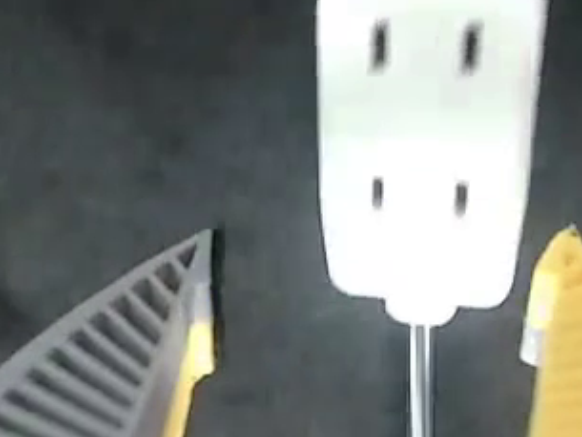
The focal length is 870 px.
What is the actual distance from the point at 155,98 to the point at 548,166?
0.225 feet

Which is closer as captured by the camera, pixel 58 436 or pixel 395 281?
pixel 58 436

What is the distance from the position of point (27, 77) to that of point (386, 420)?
0.311 feet

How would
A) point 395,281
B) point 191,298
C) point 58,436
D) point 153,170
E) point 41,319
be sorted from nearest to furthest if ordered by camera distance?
point 58,436 → point 191,298 → point 395,281 → point 153,170 → point 41,319

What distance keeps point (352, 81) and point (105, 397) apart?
57 millimetres

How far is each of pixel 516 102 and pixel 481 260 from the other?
1.02 inches

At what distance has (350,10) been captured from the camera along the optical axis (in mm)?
122

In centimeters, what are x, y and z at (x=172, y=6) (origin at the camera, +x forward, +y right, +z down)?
(14.5, -2.0, -3.6)

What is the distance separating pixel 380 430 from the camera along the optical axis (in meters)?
0.17

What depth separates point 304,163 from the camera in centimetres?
15.3

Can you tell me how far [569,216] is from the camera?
0.483 feet

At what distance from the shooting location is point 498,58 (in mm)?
120

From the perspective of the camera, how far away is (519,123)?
0.407ft

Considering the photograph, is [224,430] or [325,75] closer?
[325,75]

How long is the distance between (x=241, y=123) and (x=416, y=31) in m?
0.04

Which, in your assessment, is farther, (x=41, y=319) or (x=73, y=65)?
(x=41, y=319)

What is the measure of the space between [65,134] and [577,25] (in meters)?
0.09

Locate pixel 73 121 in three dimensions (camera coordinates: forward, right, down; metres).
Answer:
(0.159, -0.040, -0.018)

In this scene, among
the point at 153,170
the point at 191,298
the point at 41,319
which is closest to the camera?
the point at 191,298

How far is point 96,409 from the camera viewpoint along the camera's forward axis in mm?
95

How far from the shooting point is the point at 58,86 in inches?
6.17

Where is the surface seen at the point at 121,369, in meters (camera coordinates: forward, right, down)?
(0.101, -0.019, 0.017)

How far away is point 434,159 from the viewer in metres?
0.13
